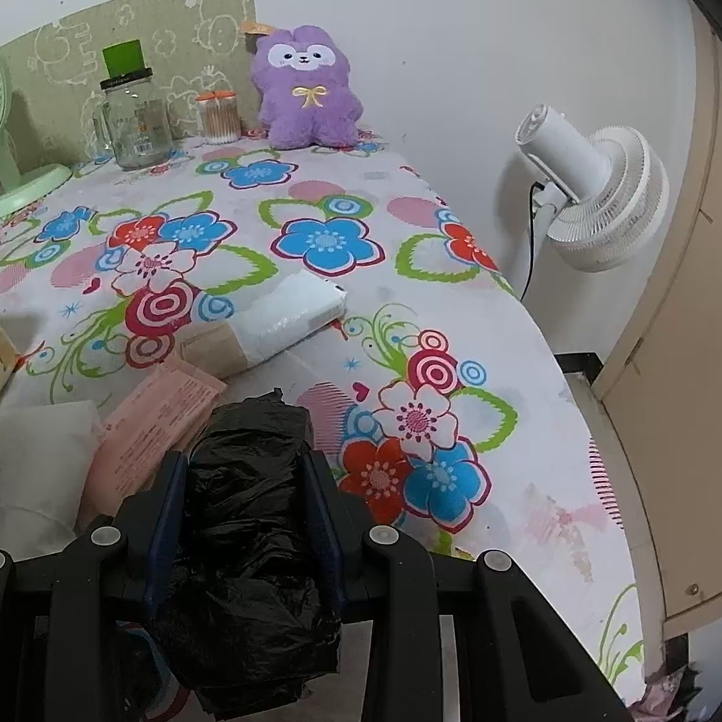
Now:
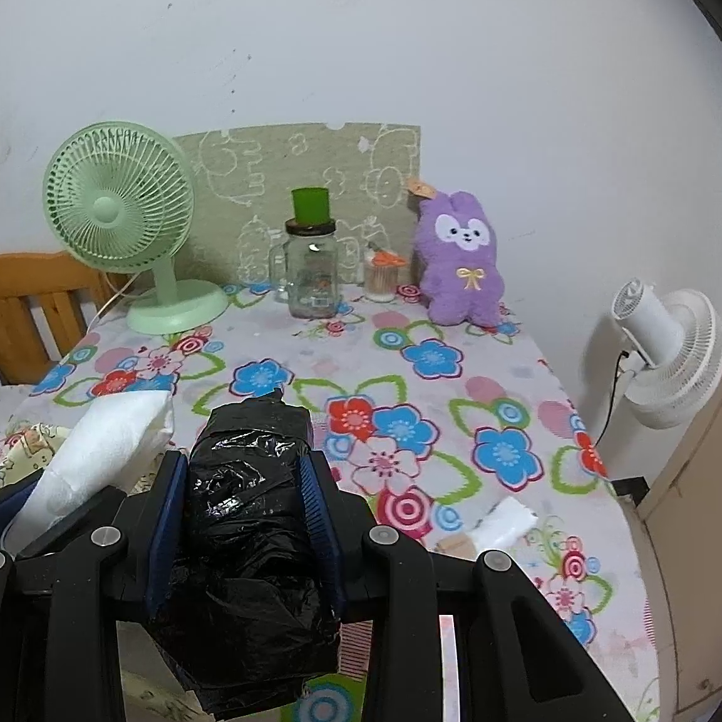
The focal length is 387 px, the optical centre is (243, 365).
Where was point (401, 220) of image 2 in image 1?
[241, 65]
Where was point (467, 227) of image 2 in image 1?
[305, 51]
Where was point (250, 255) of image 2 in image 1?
[93, 130]
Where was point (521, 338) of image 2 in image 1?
[384, 153]
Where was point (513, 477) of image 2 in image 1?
[332, 262]
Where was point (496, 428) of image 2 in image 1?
[319, 219]
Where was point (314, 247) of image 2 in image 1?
[130, 95]
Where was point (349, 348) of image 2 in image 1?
[166, 181]
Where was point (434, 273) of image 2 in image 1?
[269, 99]
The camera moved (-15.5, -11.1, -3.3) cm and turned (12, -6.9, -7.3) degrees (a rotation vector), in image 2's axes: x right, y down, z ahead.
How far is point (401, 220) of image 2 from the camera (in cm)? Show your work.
Same point in image 1: (241, 65)
Lens distortion: too large to triangulate
Estimated depth ~ 58.6 cm
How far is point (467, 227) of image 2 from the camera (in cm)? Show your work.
Same point in image 1: (305, 51)
Lens distortion: too large to triangulate
Estimated depth ~ 48.5 cm
